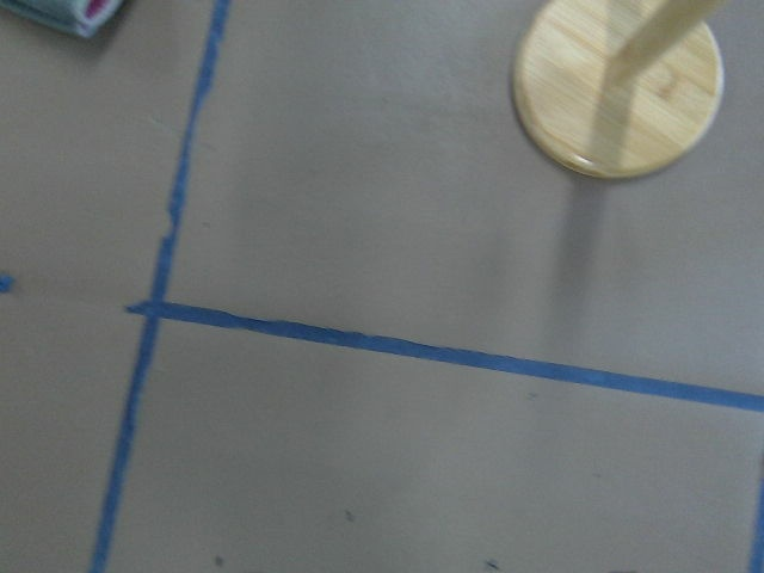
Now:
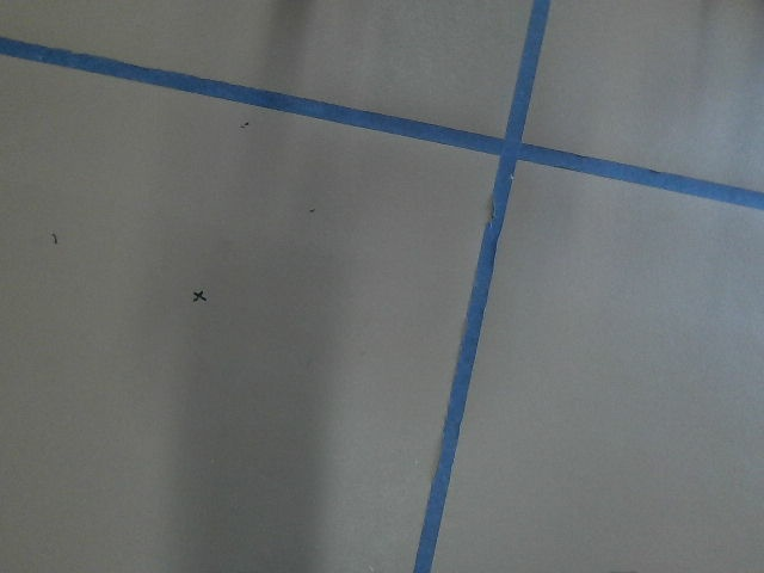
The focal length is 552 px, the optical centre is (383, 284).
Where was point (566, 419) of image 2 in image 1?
out of view
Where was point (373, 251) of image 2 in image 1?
[657, 510]
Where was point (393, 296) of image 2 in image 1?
[679, 553]
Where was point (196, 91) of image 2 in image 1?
[482, 365]
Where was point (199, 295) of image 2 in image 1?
[495, 563]
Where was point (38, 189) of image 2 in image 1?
[335, 467]
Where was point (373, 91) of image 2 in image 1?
[647, 356]
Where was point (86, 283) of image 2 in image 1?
[385, 558]
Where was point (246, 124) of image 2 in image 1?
[533, 396]
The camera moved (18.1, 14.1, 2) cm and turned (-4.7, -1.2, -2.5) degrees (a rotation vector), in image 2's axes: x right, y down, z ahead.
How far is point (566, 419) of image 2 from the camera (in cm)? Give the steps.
In image 1: out of view, so can't triangulate
Estimated depth ≈ 33.8 cm
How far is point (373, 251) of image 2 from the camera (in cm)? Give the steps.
In image 1: (657, 510)
Lens distortion: small
Without the rotation = (657, 510) rotated by (4.7, 1.2, 2.5) degrees = (654, 472)
Disparity in x = 654 - 373 = 281 px
Pixels from centre = 654 - 383 = 271 px
Depth = (focal length · move right - pixels from centre · move ahead) / disparity = (552 · 18.1 - 271 · 2) / 281 = (9991.2 - 542) / 281 = 9449.2 / 281 = 33.6 cm
